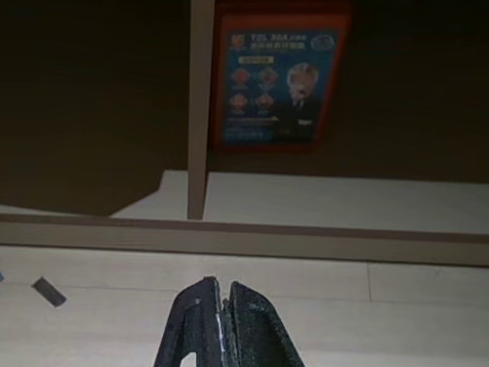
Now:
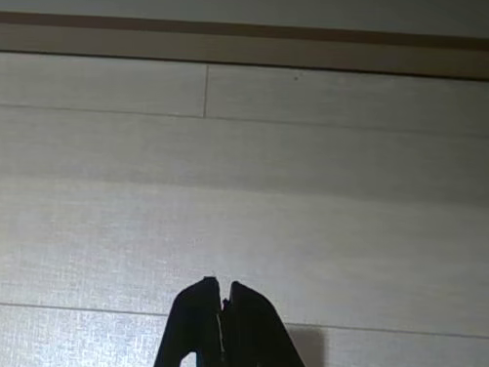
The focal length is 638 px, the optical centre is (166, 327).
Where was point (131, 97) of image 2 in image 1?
[310, 286]
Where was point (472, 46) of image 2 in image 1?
out of view
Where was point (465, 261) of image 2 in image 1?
out of view
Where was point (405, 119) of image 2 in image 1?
out of view
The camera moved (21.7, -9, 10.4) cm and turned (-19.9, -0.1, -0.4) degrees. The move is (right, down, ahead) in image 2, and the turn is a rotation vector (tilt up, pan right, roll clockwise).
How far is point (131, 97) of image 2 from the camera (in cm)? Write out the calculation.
Match in image 1: (310, 286)
Lens distortion: small
Without the rotation = (310, 286) rotated by (19.9, 0.1, 0.4) degrees = (325, 50)
Shift in x = 325 − 131 = 194 px
Pixels from centre = 325 − 166 = 159 px
Depth = (focal length × move right − pixels from centre × move ahead) / shift = (638 × 21.7 − 159 × 10.4) / 194 = (13844.6 − 1653.6) / 194 = 12191 / 194 = 62.8 cm
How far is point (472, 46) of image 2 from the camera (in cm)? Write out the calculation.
Match in image 1: out of view, so can't triangulate
Estimated depth ≈ 55.8 cm
